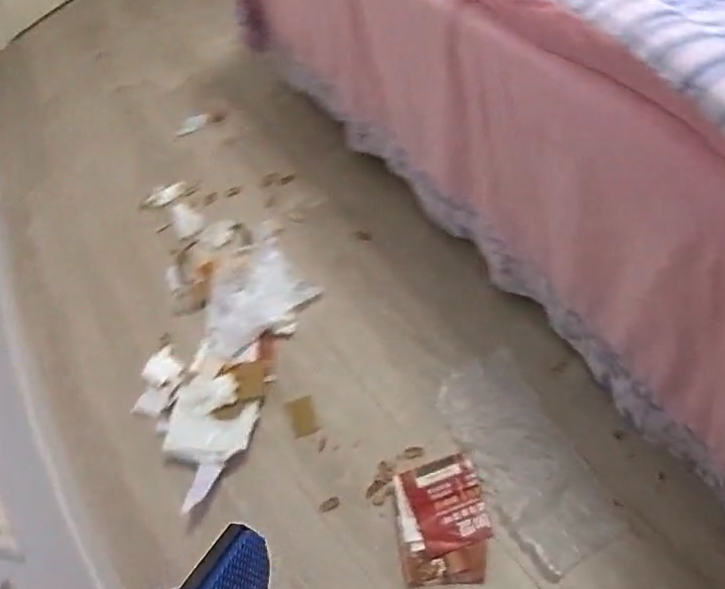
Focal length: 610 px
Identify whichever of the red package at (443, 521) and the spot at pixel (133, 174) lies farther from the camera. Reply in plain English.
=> The spot at pixel (133, 174) is further away.
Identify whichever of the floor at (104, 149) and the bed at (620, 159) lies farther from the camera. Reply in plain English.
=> The floor is further away.
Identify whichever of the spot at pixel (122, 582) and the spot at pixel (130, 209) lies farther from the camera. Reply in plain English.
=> The spot at pixel (130, 209) is further away.
